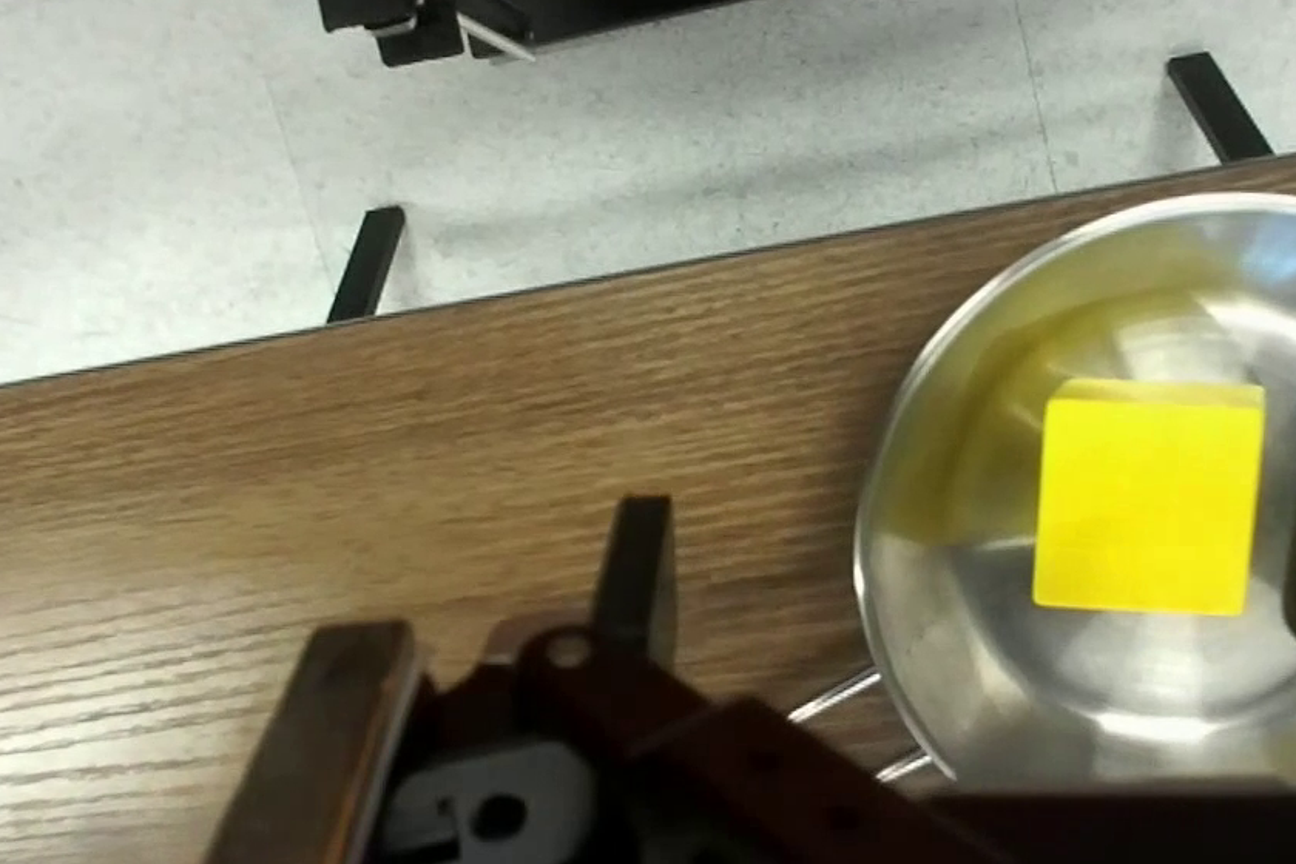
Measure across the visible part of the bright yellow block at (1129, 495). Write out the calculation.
True span ≈ 3.9 cm
Opposite edges: (1040, 490), (1254, 502)
Apparent span = √((1254 − 1040)² + (502 − 490)²) = 214 px
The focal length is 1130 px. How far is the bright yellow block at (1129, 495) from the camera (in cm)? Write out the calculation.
Distance from the camera = focal length × true span ÷ apparent span = 1130 × 3.9 ÷ 214 = 20.6 cm
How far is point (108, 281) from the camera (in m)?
0.974
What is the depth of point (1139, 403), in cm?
20.9
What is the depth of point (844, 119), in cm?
91.8
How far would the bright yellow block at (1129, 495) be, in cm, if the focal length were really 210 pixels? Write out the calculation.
Distance from the camera = focal length × true span ÷ apparent span = 210 × 3.9 ÷ 214 = 3.8 cm
